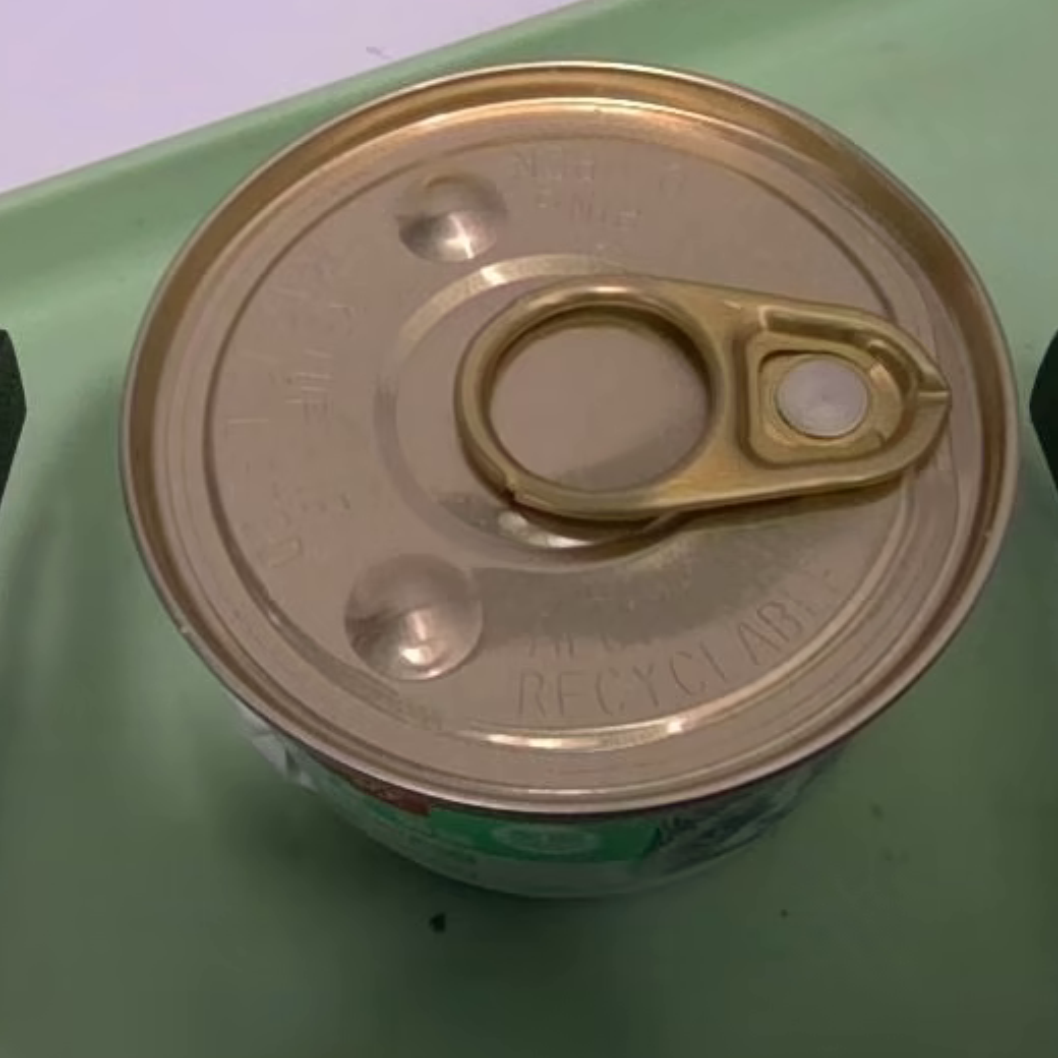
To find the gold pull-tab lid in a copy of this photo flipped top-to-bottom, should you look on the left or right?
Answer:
right
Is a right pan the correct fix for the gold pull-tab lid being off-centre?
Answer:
yes
